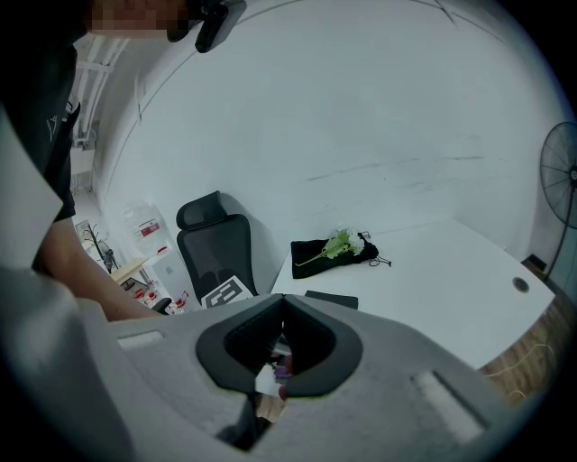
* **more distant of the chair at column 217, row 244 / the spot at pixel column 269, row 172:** chair at column 217, row 244
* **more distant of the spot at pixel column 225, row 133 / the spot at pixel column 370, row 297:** spot at pixel column 225, row 133
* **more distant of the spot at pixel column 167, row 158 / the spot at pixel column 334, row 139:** spot at pixel column 167, row 158
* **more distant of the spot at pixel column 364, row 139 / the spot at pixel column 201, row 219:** spot at pixel column 201, row 219
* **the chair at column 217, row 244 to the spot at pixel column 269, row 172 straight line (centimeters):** 47.6
